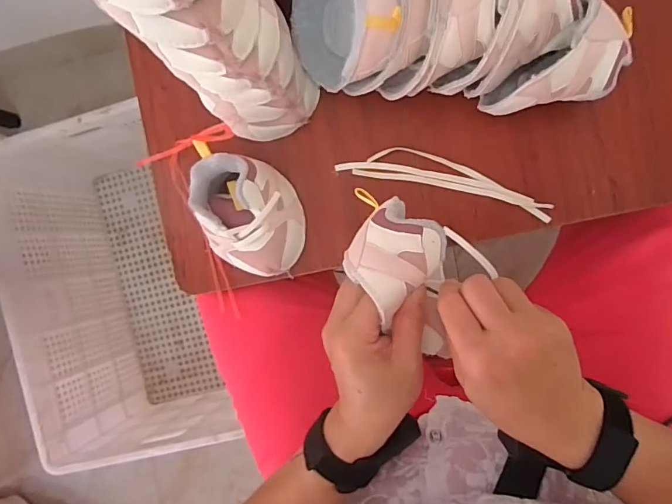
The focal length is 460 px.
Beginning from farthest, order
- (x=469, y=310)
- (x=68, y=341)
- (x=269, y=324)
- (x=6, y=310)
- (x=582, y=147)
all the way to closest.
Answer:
(x=68, y=341)
(x=6, y=310)
(x=269, y=324)
(x=582, y=147)
(x=469, y=310)

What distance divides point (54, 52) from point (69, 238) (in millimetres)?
473

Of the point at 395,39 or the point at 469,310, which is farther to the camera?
the point at 395,39

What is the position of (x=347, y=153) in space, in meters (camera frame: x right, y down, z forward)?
(0.013, -0.105, 0.490)

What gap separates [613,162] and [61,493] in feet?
4.649

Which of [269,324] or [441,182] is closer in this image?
[441,182]

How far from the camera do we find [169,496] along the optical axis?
1165 mm

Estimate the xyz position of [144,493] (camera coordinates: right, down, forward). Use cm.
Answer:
(-46.8, 59.5, 117.4)

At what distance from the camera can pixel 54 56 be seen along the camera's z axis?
1.156 m

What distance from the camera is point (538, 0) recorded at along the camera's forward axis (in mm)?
373

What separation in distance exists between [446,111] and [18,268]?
0.839 meters

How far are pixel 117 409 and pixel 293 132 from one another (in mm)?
831

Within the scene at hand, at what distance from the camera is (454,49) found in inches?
15.55

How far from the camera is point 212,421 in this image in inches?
33.93

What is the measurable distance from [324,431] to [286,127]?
0.305 meters

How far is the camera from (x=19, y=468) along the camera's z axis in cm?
128.8

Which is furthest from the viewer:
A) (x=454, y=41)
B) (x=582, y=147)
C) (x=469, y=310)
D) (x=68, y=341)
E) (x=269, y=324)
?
(x=68, y=341)

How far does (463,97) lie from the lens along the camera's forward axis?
45.2 centimetres

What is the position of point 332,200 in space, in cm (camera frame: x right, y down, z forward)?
(-0.3, -5.6, 49.8)

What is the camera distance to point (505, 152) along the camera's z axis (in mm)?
455

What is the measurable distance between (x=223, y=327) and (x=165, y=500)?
87.3 centimetres

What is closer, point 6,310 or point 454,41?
point 454,41

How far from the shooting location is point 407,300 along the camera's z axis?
0.325 m
